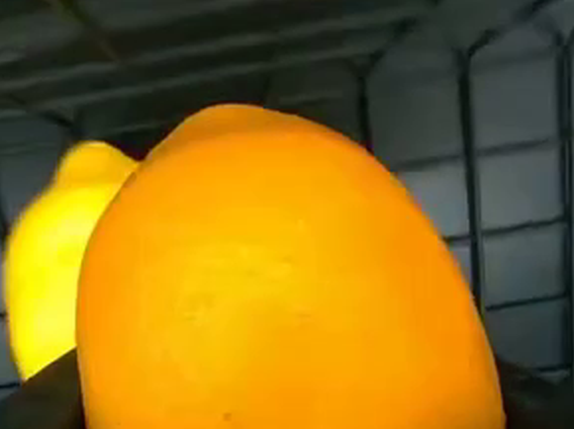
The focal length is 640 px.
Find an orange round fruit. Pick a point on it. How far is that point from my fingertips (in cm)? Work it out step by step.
Where the fingertips would meet: at (280, 362), depth: about 11.0 cm
Orange round fruit: at (287, 374), depth: about 6.8 cm
Forward = object depth - fingertip depth = 6.8 - 11.0 = -4.2 cm
Right of the fingertips: about -0.3 cm
Down from the fingertips: about -0.6 cm
Distance = sqrt(forward^2 + right^2 + down^2) = sqrt((-4.2)^2 + (-0.3)^2 + (-0.6)^2) = 4.3 cm
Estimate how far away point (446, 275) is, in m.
0.077
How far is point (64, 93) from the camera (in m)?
0.175
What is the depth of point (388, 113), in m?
0.176
